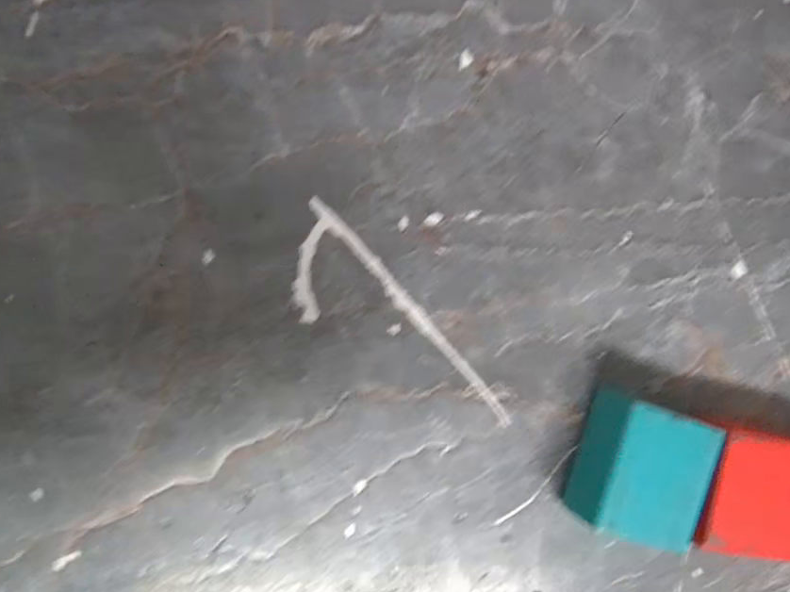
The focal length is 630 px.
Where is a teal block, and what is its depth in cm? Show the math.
Location: (644, 467)
Endpoints: (578, 450), (708, 493)
Span in the image = √((708 - 578)² + (493 - 450)²) = 137 px
Real span ≈ 3.3 cm
Depth = focal length · real span / span in the image = 630 · 3.3 / 137 = 15.2 cm
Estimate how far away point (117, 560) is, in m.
0.133
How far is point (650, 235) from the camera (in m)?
0.161
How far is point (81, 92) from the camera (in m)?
0.123
